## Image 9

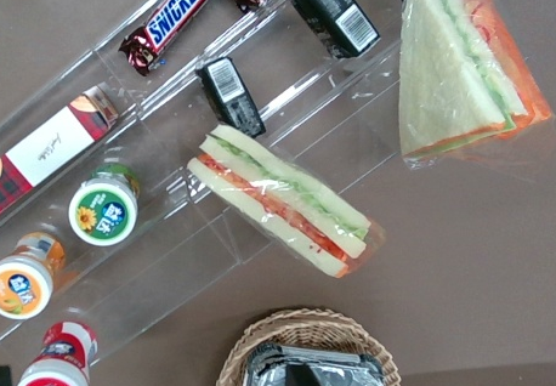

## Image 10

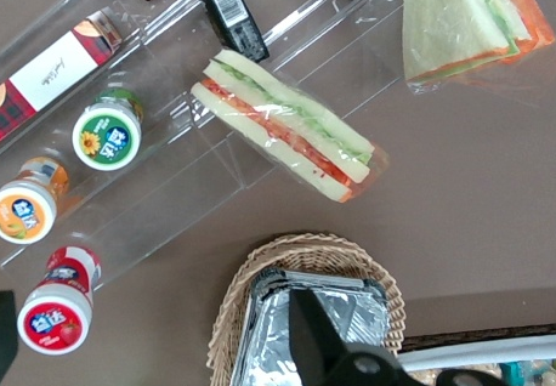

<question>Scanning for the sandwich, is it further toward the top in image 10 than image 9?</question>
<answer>yes</answer>
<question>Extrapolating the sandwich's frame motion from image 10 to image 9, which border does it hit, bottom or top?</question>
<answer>bottom</answer>
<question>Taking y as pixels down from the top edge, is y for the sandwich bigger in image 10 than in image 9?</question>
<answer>no</answer>
